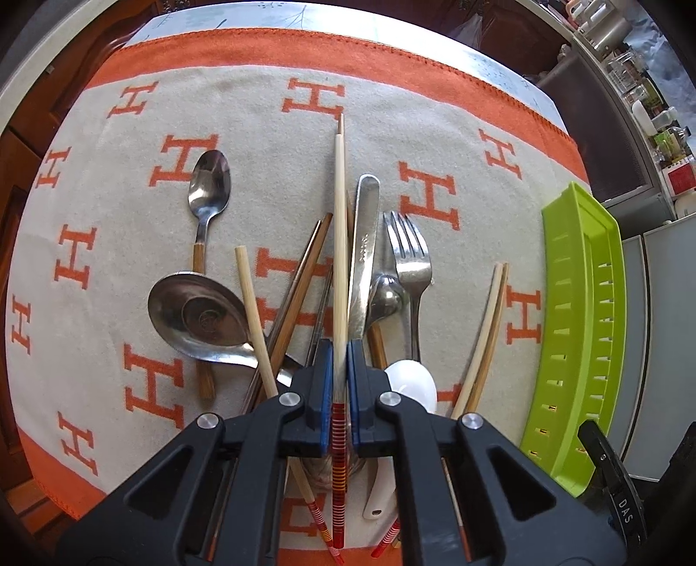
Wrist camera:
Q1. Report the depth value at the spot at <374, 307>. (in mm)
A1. 147 mm from the camera.

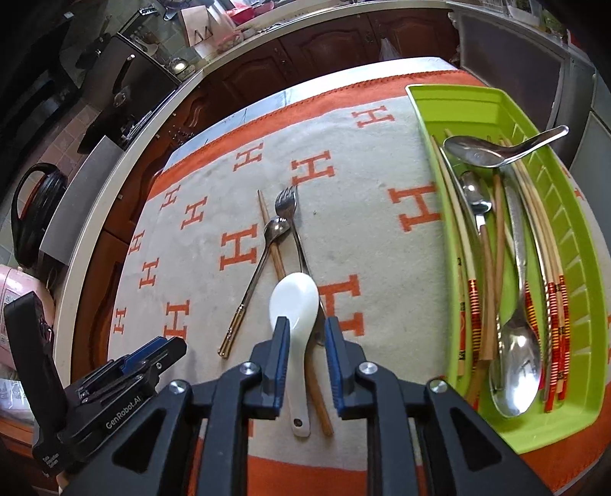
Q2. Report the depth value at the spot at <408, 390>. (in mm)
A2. 69 mm from the camera.

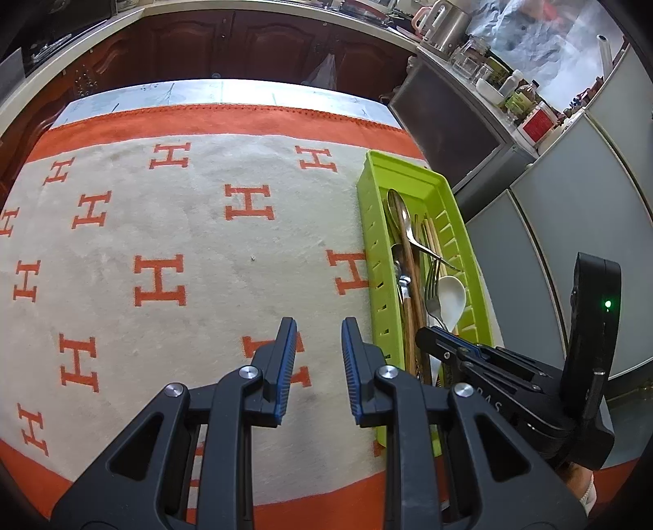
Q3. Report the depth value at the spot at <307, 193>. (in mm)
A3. 258 mm from the camera.

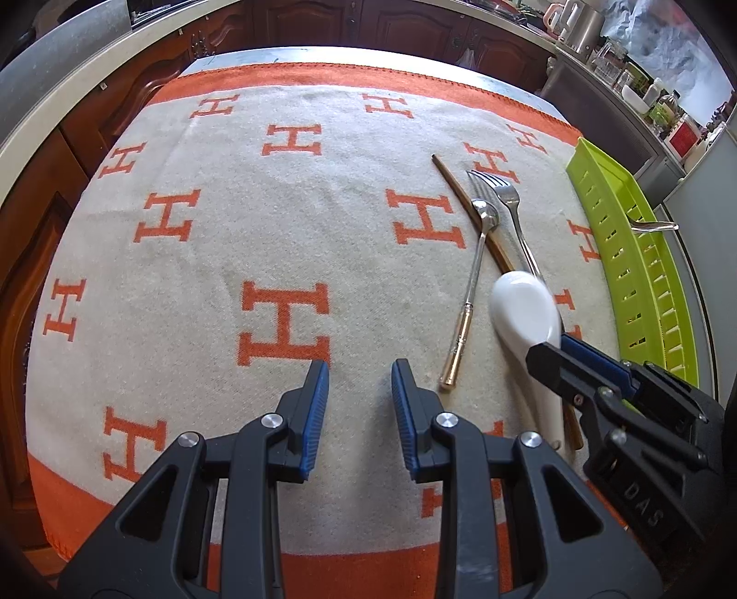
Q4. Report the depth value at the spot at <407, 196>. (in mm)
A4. 182 mm from the camera.

